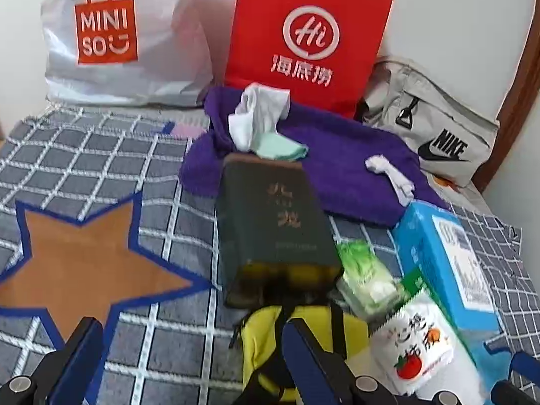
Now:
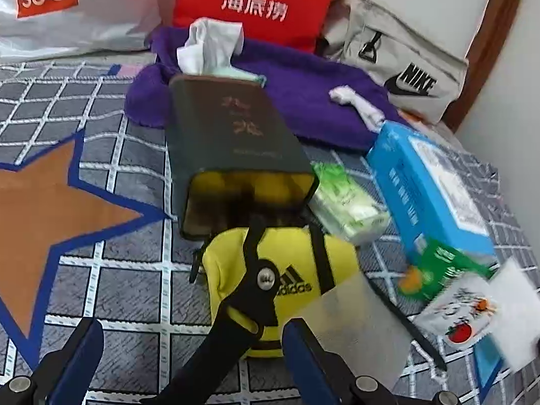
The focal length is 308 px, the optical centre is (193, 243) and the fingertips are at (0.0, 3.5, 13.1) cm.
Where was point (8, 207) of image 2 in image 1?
[72, 261]
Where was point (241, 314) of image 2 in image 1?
[267, 379]
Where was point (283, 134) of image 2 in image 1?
[319, 221]
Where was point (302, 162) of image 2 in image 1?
[333, 251]
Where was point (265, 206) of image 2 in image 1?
[297, 288]
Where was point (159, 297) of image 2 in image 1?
[201, 357]
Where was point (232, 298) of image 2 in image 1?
[262, 367]
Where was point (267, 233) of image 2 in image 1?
[296, 311]
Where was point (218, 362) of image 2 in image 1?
out of view
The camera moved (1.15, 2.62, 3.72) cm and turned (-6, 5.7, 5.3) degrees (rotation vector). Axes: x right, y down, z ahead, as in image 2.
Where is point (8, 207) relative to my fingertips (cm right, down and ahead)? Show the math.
In image 1: (72, 261)
Lens distortion: too large to triangulate
Depth ≈ 19.1 cm
Right of the camera ≈ -13.3 cm
Down from the camera ≈ -2.5 cm
Offset = (right, down, depth) − fingertips = (-13.3, -2.5, 19.1) − (0.0, 3.5, 13.1) = (-13.3, -6.0, 6.0) cm
Is that point where the fingertips would close? no
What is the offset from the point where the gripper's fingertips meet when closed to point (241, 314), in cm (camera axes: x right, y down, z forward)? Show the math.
In image 1: (267, 379)
Lens distortion: too large to triangulate
Depth ≈ 13.8 cm
Right of the camera = (x − centre x) × depth ÷ focal length = (241 − 193) × 13.8 ÷ 308 = 2.2 cm
Down from the camera = (y − centre y) × depth ÷ focal length = (314 − 243) × 13.8 ÷ 308 = 3.2 cm
Offset = (right, down, depth) − fingertips = (2.2, 3.2, 13.8) − (0.0, 3.5, 13.1) = (2.2, -0.3, 0.7) cm
Is that point where the fingertips would close? maybe
